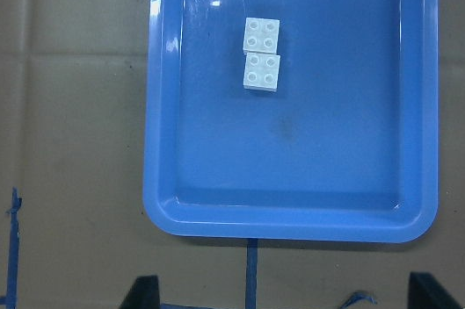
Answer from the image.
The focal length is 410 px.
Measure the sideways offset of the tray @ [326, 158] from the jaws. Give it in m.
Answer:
right 0.060 m
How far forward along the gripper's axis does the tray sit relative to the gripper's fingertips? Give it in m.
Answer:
0.238 m
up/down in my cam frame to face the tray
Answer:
up
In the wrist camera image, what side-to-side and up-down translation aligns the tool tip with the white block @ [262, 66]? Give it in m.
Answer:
left 0.002 m, then up 0.099 m
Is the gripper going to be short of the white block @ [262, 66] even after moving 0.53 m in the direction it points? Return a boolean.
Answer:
false
